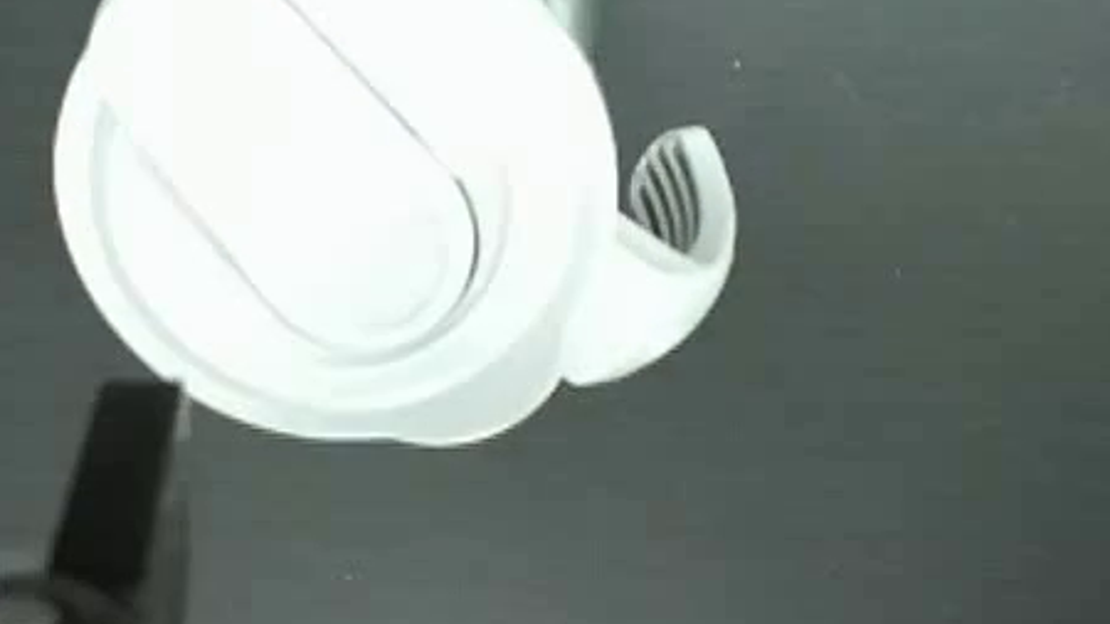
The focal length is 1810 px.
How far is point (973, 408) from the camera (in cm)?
55.6
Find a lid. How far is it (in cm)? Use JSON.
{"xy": [336, 141], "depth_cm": 26.8}
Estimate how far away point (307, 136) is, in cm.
26.9
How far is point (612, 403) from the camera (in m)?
0.565
